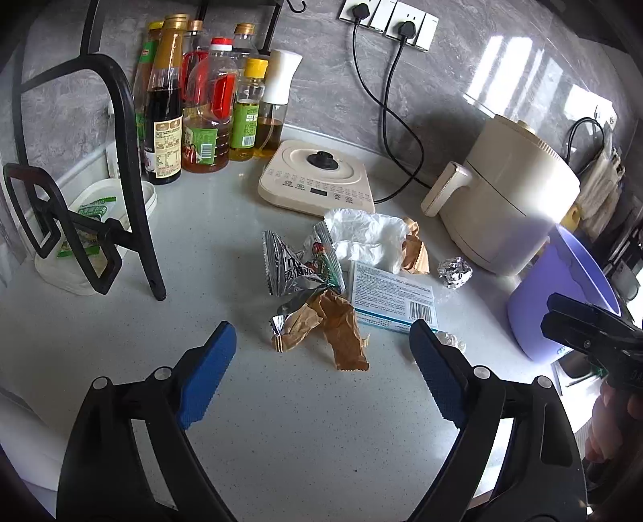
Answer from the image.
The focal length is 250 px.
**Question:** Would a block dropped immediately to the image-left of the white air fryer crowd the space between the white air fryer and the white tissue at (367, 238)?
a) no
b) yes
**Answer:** b

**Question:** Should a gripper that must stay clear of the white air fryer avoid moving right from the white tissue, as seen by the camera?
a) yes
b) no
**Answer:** a

